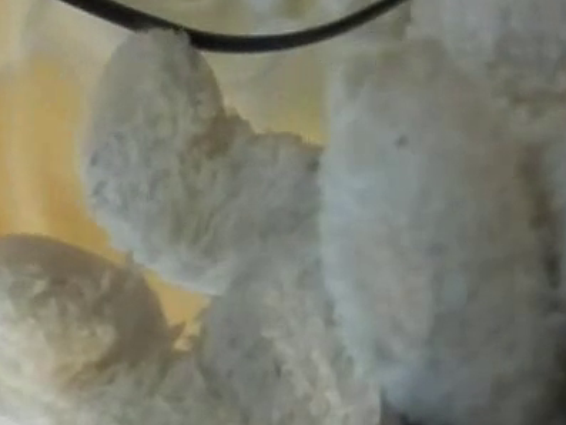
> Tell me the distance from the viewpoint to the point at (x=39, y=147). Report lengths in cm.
approx. 31.7 cm
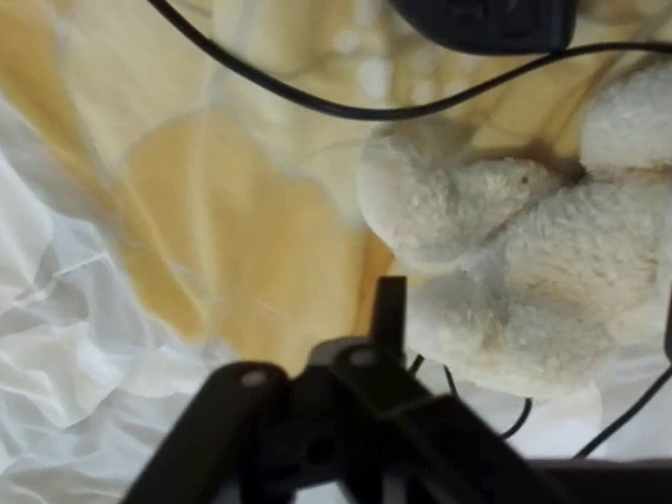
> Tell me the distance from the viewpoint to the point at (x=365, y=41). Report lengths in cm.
approx. 24.1 cm
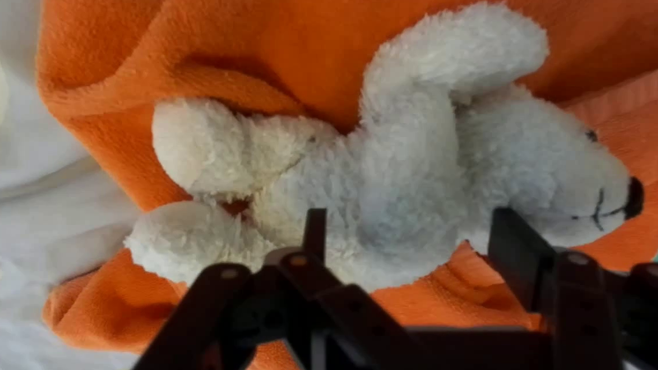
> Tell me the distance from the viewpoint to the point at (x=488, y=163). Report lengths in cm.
approx. 16.0 cm
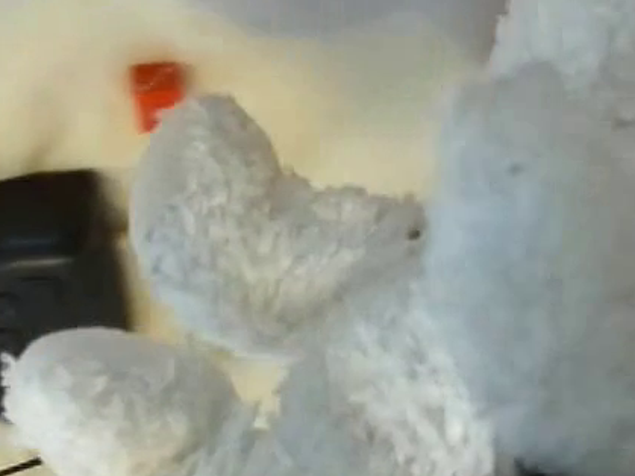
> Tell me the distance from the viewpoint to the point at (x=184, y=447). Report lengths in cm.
approx. 18.9 cm
